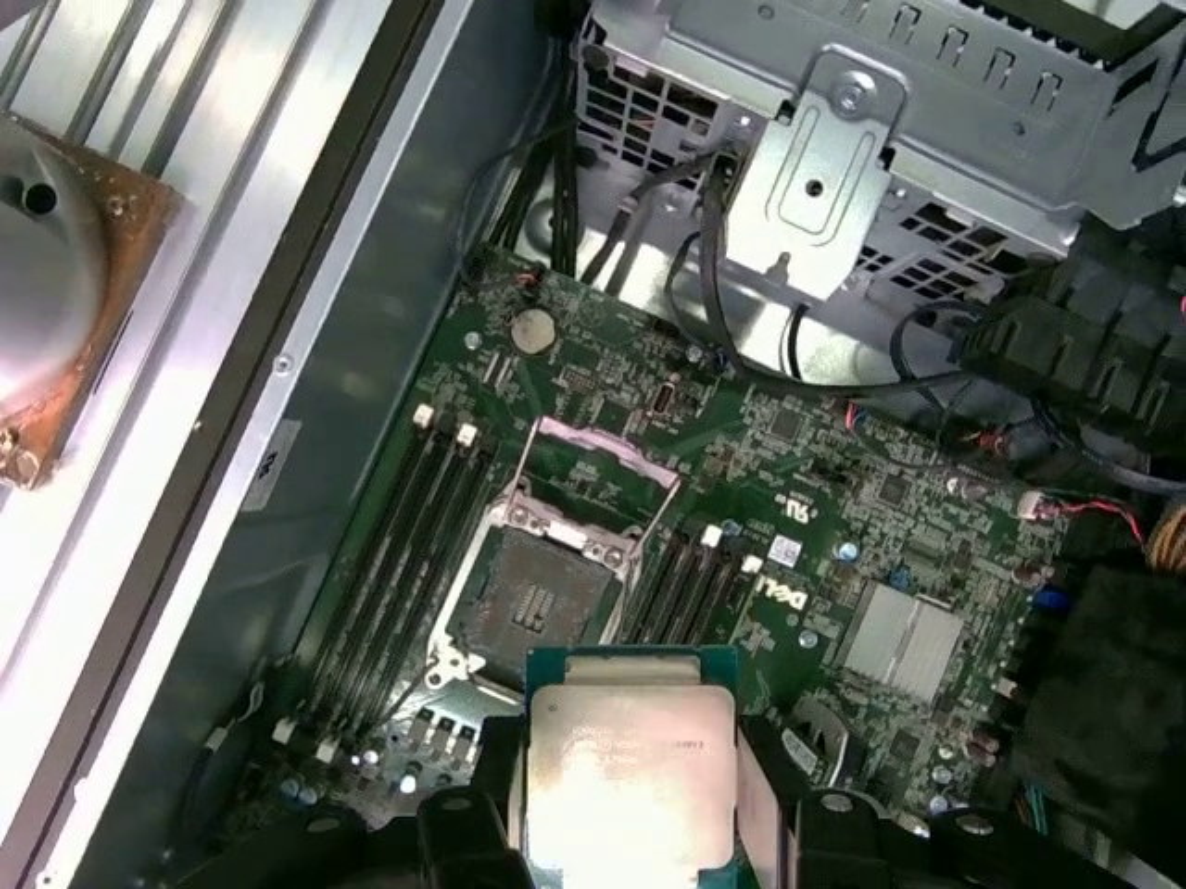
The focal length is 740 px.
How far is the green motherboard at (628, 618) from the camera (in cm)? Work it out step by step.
Actual size: about 30.8 cm
Opposite edges: (360, 507), (985, 766)
Apparent size = sqrt((985 - 360)^2 + (766 - 507)^2) = 677 px
Distance from the camera = focal length * actual size / apparent size = 740 * 30.8 / 677 = 33.7 cm
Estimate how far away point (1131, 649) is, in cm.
27.9
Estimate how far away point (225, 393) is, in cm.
18.0
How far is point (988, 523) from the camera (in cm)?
34.0
